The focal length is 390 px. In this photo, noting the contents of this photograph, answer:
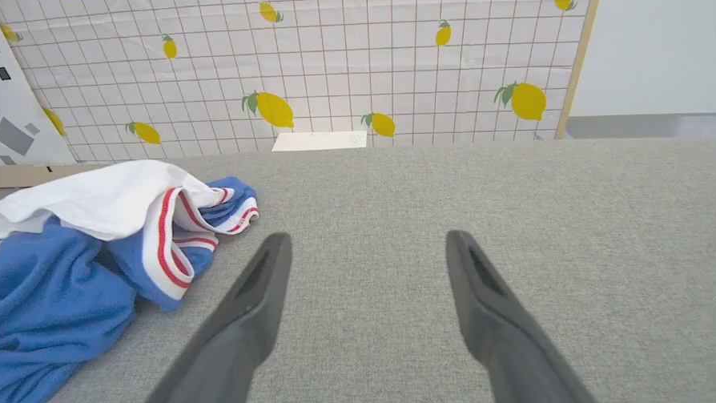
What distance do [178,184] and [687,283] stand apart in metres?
0.346

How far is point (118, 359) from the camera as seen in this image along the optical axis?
22.9 centimetres

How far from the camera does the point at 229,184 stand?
332 mm

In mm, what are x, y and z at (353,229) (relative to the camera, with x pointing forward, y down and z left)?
(310, 22, 3)

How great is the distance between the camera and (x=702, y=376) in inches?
7.79

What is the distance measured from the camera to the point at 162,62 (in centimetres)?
86.0

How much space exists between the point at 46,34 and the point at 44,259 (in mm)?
892

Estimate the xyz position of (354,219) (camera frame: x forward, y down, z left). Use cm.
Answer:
(32.1, 1.4, 0.3)

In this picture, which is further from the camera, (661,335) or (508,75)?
(508,75)

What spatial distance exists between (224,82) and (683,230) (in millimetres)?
860

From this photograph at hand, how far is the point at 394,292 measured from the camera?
0.255 meters

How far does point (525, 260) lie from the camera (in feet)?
0.890

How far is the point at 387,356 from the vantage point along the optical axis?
21.9cm

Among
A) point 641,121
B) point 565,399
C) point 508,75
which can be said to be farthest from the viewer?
point 641,121

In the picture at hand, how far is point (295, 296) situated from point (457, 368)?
112 mm

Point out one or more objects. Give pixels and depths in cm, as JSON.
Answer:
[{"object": "garment", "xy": [74, 278], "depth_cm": 21.3}]

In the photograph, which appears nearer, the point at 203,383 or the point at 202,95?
the point at 203,383

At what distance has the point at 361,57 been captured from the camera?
2.773 feet
